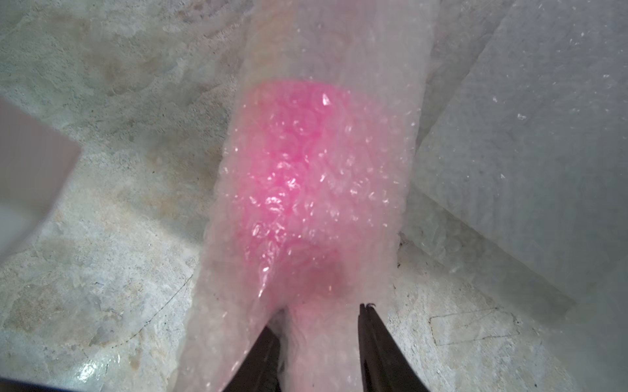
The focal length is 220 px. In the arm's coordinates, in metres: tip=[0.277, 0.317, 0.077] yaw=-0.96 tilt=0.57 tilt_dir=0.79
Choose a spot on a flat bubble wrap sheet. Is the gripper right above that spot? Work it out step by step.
Flat bubble wrap sheet: at (526, 152)
Going straight down, the gripper lands at: (329, 278)
Gap right in the image ≈ 0.135 m
Gap up in the image ≈ 0.083 m
Image right, in the arm's axes = (cos(yaw), sin(yaw)) = (cos(-0.96), sin(-0.96)) = (0.574, -0.819)
Image up, in the arm's axes = (-sin(yaw), cos(yaw)) = (0.819, 0.574)
Move = gap right × image right + gap up × image up = 0.135 × (0.574, -0.819) + 0.083 × (0.819, 0.574) = (0.145, -0.063) m
Goal = tip + move = (0.277, 0.317) + (0.145, -0.063) = (0.422, 0.254) m
Distance to move = √(0.145² + (-0.063)²) = 0.158 m
Lined up (within 0.02 m)? 0.158 ≥ 0.02, so no
